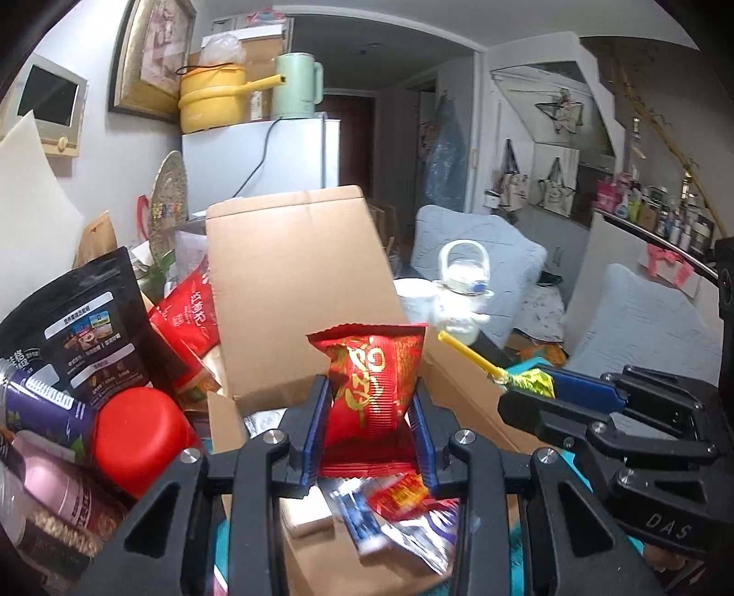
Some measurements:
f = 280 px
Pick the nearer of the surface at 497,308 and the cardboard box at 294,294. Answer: cardboard box at 294,294
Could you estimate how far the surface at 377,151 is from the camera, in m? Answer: 3.314
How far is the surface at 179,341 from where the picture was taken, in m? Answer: 0.249
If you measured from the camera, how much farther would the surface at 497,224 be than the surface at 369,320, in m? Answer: 0.329
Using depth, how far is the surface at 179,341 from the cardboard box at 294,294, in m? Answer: 0.145
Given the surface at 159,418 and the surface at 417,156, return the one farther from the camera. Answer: surface at 417,156
